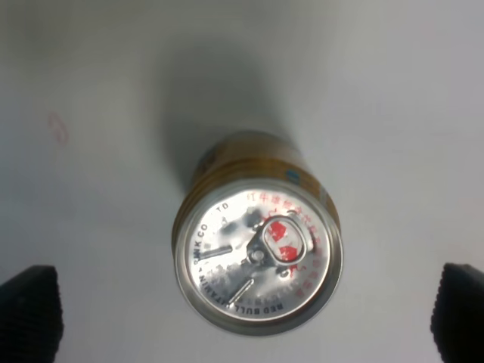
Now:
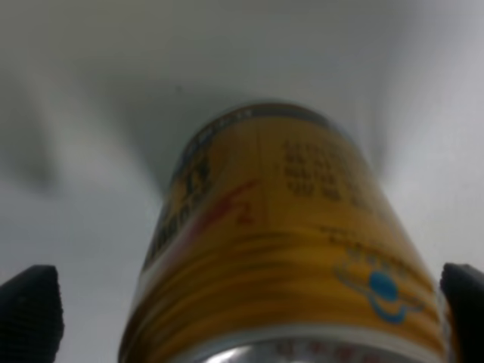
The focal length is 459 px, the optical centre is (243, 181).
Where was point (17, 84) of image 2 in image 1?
[106, 126]
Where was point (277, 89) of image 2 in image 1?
[252, 127]
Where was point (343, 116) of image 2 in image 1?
[290, 142]
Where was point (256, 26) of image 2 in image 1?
[239, 93]
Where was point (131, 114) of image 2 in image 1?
[169, 143]
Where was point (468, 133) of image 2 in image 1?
[363, 152]
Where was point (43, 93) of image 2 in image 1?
[120, 131]
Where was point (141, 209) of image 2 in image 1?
[171, 203]
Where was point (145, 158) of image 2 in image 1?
[175, 170]
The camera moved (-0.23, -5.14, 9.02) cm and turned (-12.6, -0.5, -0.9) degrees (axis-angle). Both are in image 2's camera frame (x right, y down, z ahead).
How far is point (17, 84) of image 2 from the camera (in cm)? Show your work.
Match in image 1: (106, 126)
Lens distortion: small
Corrected for the turn = (106, 126) rotated by (12.6, 0.5, 0.9) degrees = (105, 17)
Parallax in x = 105 − 17 = 88 px
Pixels from centre = 105 − 243 = -138 px
Depth = (focal length × move right − pixels from centre × move ahead) ÷ parallax = (459 × (-0.23) − (-138) × 9.02) ÷ 88 = (-105.57 − (-1244.76)) ÷ 88 = 1139.19 ÷ 88 = 12.9 cm
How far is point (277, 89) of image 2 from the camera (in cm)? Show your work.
Match in image 1: (252, 127)
Lens distortion: small
Corrected for the turn = (252, 127) rotated by (12.6, 0.5, 0.9) degrees = (258, 20)
Parallax in y = 20 − 89 = -69 px
Pixels from centre = 20 − 181 = -161 px
Depth = (focal length × move down − pixels from centre × move ahead) ÷ parallax = (459 × (-5.14) − (-161) × 9.02) ÷ (-69) = (-2359.26 − (-1452.22)) ÷ (-69) = -907.04 ÷ (-69) = 13.1 cm
